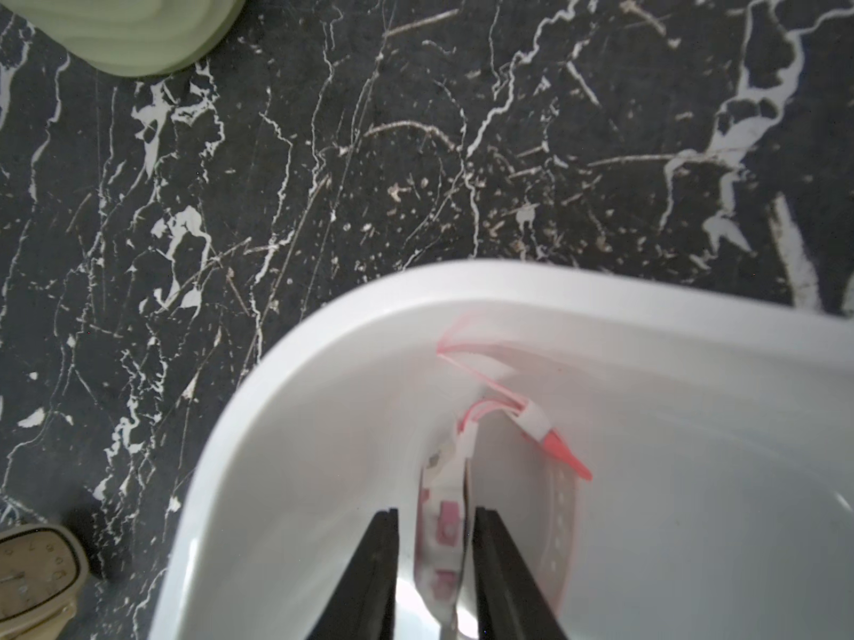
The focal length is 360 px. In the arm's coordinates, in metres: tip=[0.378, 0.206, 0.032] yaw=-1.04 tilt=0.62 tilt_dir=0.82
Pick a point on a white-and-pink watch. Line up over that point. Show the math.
White-and-pink watch: pixel (443, 527)
Going straight down, the gripper lands at: (457, 530)
Offset right in the picture ≈ -0.001 m
Offset up in the picture ≈ 0.006 m
Picture right, in the arm's axes = (cos(yaw), sin(yaw)) = (cos(-1.04), sin(-1.04)) = (0.506, -0.862)
Picture up, in the arm's axes = (-sin(yaw), cos(yaw)) = (0.862, 0.506)
Move = offset right × picture right + offset up × picture up = -0.001 × (0.506, -0.862) + 0.006 × (0.862, 0.506) = (0.005, 0.004) m
Goal = tip + move = (0.378, 0.206) + (0.005, 0.004) = (0.383, 0.210) m
Length of the move = √(0.005² + 0.004²) = 0.006 m
Lined up before moving (within 0.02 m)? 0.006 < 0.02, so yes
